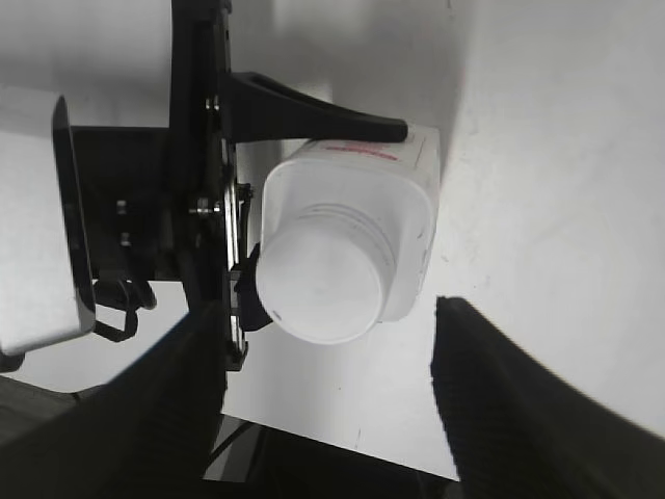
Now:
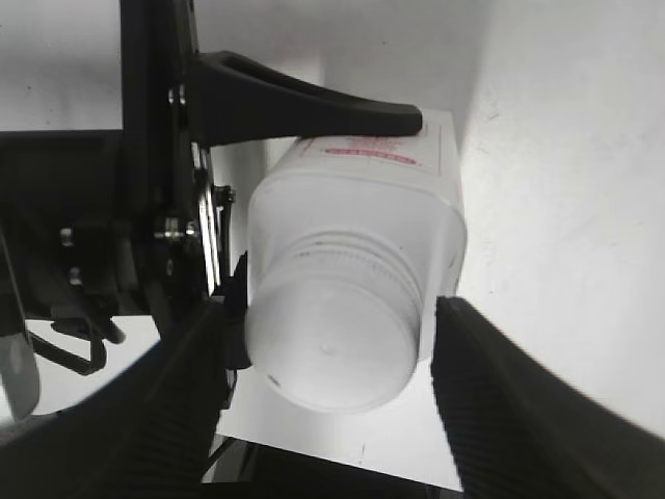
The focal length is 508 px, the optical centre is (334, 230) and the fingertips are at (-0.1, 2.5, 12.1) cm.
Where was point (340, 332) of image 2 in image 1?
[328, 274]
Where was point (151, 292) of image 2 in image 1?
[182, 260]
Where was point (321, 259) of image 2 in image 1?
[316, 220]
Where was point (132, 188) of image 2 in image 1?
[173, 173]
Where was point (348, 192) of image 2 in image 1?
[340, 176]
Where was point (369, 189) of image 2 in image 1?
[356, 174]
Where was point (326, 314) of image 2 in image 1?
[318, 260]
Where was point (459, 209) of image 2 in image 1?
[429, 194]
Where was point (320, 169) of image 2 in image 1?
[320, 160]
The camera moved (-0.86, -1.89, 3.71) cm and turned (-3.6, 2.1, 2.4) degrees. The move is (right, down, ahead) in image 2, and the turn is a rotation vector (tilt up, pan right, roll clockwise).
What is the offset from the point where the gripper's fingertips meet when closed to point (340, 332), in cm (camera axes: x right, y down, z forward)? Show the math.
Match in image 1: (328, 274)
Lens distortion: small
Corrected for the turn = (328, 274) rotated by (3.6, -2.1, -2.4) degrees = (311, 243)
Shift in y = 243 - 332 = -89 px
Pixels from centre = 243 - 230 = 13 px
Depth = (focal length · move down - pixels from centre · move ahead) / shift = (508 · (-1.89) - 13 · 3.71) / (-89) = (-960.12 - 48.23) / (-89) = -1008.35 / (-89) = 11.3 cm
Right of the camera = (x - centre x) · depth / focal length = (340 - 334) · 11.3 / 508 = 0.1 cm
Down from the camera = (y - centre y) · depth / focal length = (332 - 230) · 11.3 / 508 = 2.3 cm
Offset = (right, down, depth) - fingertips = (0.1, 2.3, 11.3) - (-0.1, 2.5, 12.1) = (0.2, -0.2, -0.8) cm
If I closed now, would that point be between the fingertips? yes
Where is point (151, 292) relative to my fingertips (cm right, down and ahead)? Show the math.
Match in image 1: (182, 260)
Lens distortion: small
Corrected for the turn = (182, 260) rotated by (3.6, -2.1, -2.4) degrees = (163, 235)
Shift in y = 235 - 292 = -57 px
Pixels from centre = 235 - 230 = 5 px
Depth = (focal length · move down - pixels from centre · move ahead) / shift = (508 · (-1.89) - 5 · 3.71) / (-57) = (-960.12 - 18.55) / (-57) = -978.67 / (-57) = 17.2 cm
Right of the camera = (x - centre x) · depth / focal length = (151 - 334) · 17.2 / 508 = -6.2 cm
Down from the camera = (y - centre y) · depth / focal length = (292 - 230) · 17.2 / 508 = 2.1 cm
Offset = (right, down, depth) - fingertips = (-6.2, 2.1, 17.2) - (-0.1, 2.5, 12.1) = (-6.1, -0.4, 5.1) cm
If I closed now, would that point be between the fingertips? no
